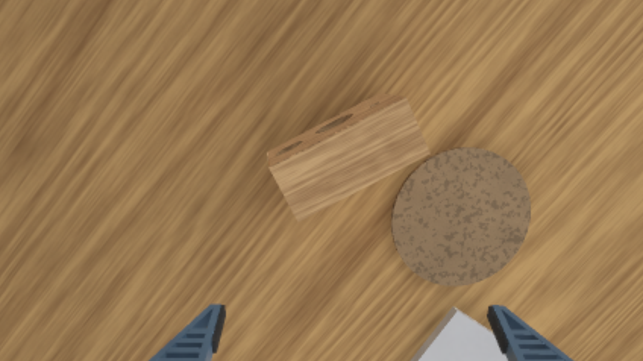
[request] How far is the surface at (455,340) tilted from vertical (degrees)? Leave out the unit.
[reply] 90
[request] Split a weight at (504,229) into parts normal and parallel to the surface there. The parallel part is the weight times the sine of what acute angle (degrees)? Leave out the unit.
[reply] 0
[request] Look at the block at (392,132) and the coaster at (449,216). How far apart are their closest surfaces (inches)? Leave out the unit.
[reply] 0.8
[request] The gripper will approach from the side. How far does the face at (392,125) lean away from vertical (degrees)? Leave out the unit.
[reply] 90
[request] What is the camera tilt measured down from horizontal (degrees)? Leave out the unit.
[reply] 77
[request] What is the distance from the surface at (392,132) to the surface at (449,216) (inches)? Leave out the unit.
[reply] 4.0
